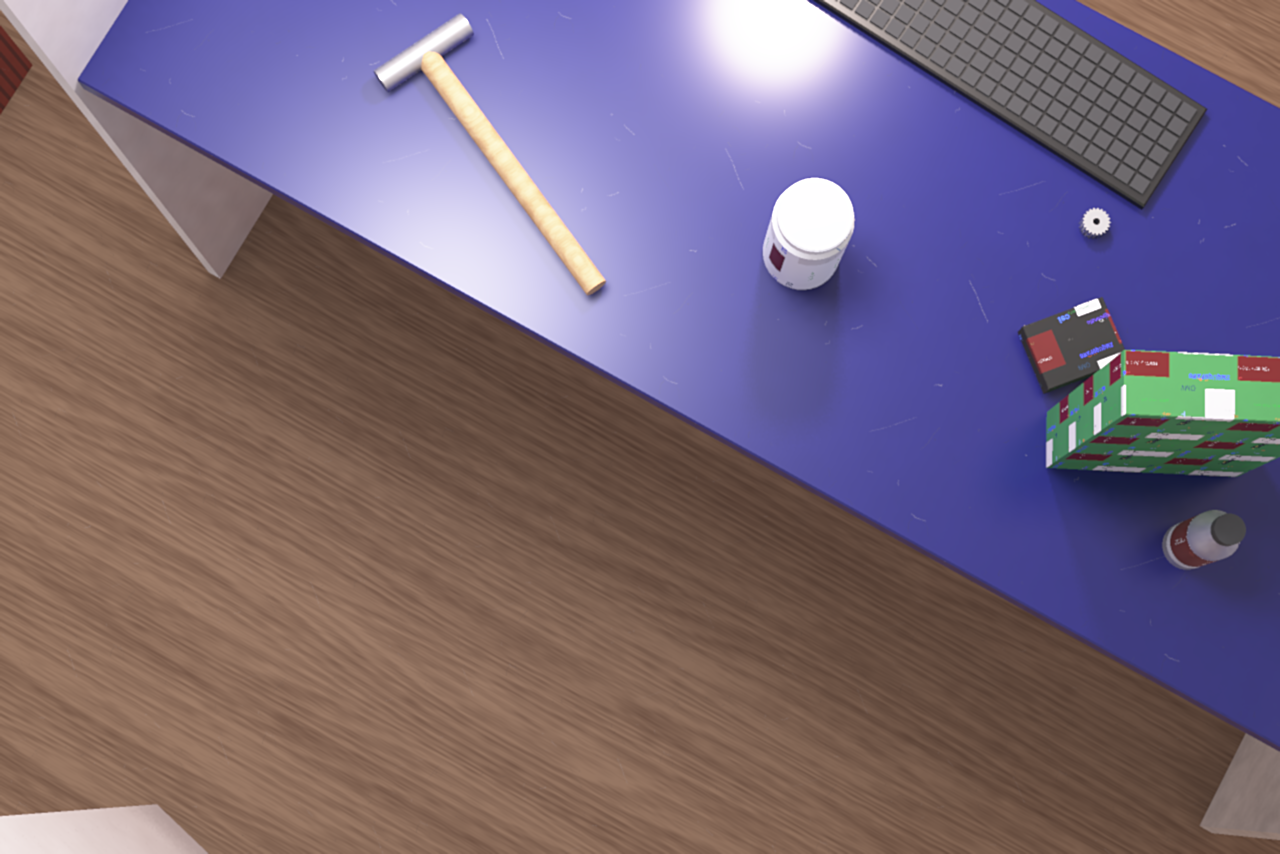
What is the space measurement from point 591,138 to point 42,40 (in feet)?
1.839

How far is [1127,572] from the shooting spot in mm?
1998

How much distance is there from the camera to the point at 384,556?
280.4 centimetres

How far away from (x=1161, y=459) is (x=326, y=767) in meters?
1.332

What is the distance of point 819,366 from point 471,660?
0.948m

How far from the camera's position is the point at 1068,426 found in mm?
1924

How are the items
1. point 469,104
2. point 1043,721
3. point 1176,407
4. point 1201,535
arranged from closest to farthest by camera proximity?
point 1176,407
point 1201,535
point 469,104
point 1043,721

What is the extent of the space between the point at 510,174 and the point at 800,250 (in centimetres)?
32.9

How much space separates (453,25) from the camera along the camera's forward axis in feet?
6.752

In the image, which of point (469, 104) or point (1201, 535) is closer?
point (1201, 535)

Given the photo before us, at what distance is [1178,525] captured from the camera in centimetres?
197.1

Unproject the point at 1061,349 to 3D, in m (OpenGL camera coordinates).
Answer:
(0.432, 0.079, -2.010)

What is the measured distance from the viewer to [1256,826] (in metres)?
2.529

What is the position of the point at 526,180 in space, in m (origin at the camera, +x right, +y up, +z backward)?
(-0.118, 0.255, -2.033)

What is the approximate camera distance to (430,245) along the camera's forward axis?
2.044 meters

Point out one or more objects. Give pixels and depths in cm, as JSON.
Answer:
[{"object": "keyboard", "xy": [1041, 82], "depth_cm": 207.2}, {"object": "hammer", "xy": [488, 140], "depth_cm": 203.8}]

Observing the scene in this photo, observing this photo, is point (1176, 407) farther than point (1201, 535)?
No

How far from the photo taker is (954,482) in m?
2.011
